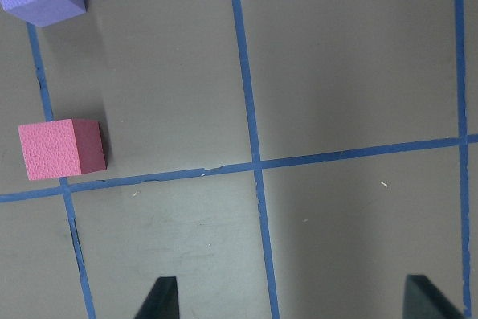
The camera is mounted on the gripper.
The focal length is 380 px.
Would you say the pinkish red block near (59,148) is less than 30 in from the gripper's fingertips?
Yes
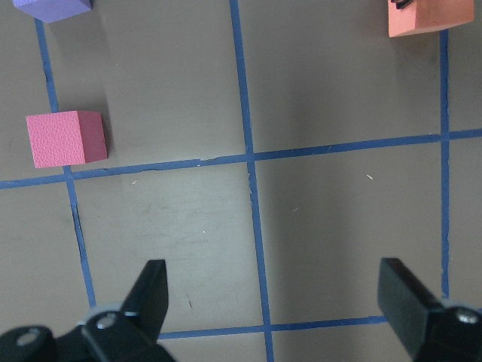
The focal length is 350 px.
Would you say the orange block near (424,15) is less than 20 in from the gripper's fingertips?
Yes
